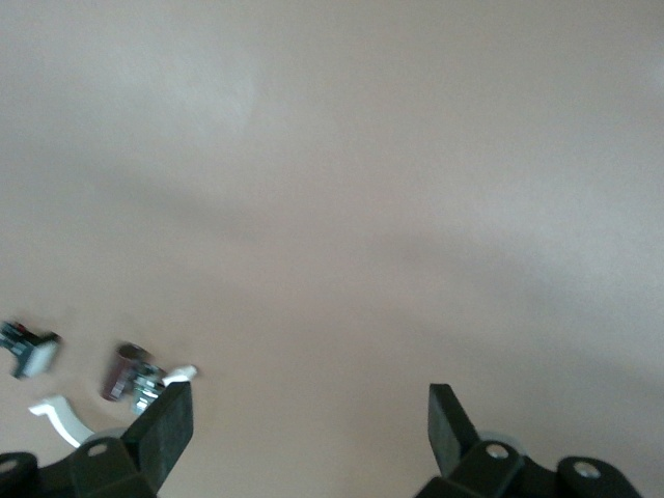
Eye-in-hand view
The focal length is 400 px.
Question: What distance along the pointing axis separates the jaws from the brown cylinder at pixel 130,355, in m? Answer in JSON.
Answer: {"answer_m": 0.28}

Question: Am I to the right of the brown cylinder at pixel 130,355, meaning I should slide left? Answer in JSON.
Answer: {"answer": true}

